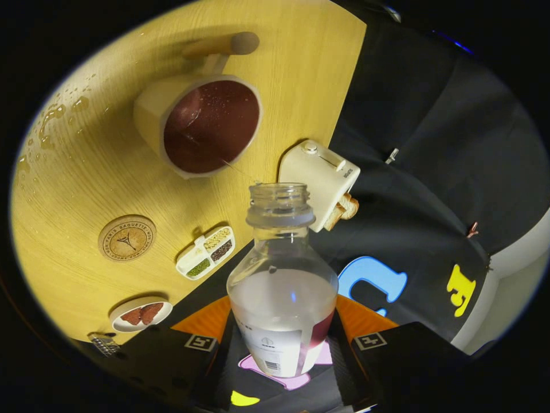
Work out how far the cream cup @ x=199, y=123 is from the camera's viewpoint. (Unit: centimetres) I'd estimate 16.5 centimetres.
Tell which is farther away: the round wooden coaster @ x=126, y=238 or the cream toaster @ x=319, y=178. The cream toaster is further.
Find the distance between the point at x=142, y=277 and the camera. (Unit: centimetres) Around 27.6 centimetres.
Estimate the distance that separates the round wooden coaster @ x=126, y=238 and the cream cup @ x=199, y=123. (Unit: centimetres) ~20.4 centimetres
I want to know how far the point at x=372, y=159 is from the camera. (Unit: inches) The point at x=372, y=159 sits about 36.5 inches away.
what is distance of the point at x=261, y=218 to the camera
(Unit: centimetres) Approximately 8.9 centimetres.
